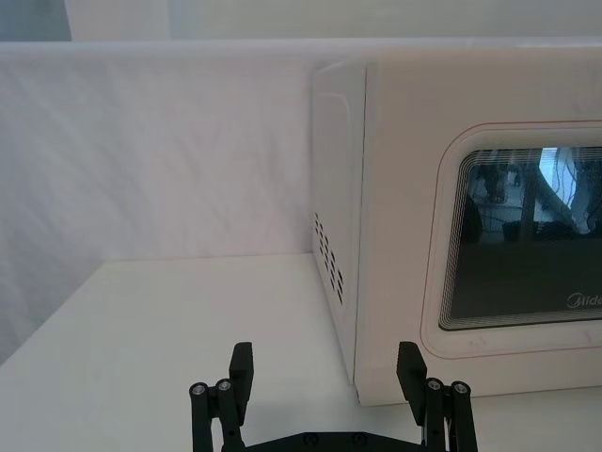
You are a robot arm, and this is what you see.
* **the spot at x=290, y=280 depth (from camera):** 49.1 centimetres
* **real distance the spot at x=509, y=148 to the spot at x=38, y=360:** 42.5 centimetres
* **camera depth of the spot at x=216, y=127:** 48.8 centimetres
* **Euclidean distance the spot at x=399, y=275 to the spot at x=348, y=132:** 10.1 centimetres
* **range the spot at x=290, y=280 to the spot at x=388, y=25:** 41.1 centimetres
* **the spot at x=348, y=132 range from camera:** 25.4 centimetres
